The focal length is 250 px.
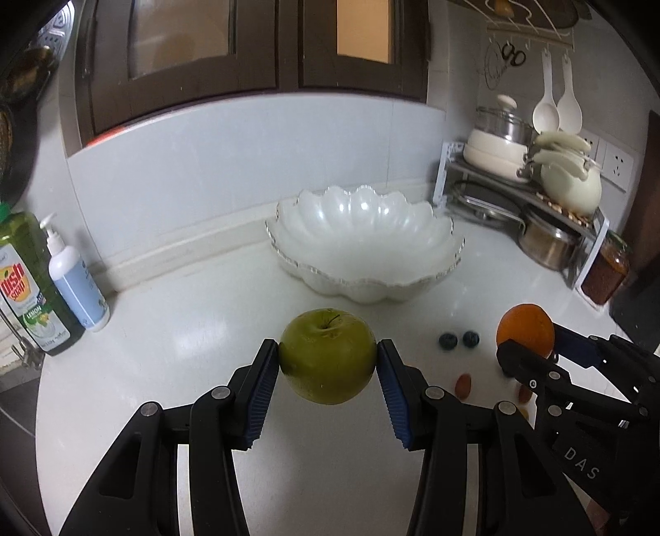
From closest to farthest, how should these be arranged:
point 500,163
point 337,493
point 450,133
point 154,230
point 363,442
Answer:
point 337,493 → point 363,442 → point 154,230 → point 500,163 → point 450,133

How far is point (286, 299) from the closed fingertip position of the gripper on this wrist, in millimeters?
205

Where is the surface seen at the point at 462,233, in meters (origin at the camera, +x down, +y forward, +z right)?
(-0.097, 0.476, 0.287)

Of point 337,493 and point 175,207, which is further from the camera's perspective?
point 175,207

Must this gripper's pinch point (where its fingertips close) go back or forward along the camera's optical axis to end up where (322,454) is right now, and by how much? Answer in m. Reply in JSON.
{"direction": "forward", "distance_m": 0.050}

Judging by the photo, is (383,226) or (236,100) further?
(383,226)

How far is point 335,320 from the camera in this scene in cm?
11.4

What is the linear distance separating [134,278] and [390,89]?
2.165 feet

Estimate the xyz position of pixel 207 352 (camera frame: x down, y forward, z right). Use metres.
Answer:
(0.084, 0.260, -0.137)

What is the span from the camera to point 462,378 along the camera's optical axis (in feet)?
0.726

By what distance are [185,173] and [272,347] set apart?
0.341 metres

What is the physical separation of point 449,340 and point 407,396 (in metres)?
0.219

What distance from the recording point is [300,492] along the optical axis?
153mm

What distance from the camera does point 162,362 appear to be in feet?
0.796

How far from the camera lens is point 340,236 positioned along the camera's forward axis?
0.439 m

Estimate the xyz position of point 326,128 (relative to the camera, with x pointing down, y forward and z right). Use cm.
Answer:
(-26.5, 38.9, 0.0)

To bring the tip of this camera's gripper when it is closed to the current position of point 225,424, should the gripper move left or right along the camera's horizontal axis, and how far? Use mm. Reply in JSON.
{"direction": "left", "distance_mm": 31}

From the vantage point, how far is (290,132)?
1.194 feet

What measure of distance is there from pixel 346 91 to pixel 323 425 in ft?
1.850

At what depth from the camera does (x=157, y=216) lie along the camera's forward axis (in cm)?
32.8

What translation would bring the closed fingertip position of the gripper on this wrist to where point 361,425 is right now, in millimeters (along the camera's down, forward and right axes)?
(98, 72, 32)

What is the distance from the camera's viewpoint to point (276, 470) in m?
0.167

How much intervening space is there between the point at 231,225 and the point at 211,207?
1.87 inches

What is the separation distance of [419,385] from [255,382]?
0.058 metres

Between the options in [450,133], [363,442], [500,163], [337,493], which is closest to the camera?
[337,493]

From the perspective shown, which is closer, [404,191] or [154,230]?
[154,230]

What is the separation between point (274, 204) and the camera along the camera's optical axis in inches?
16.92
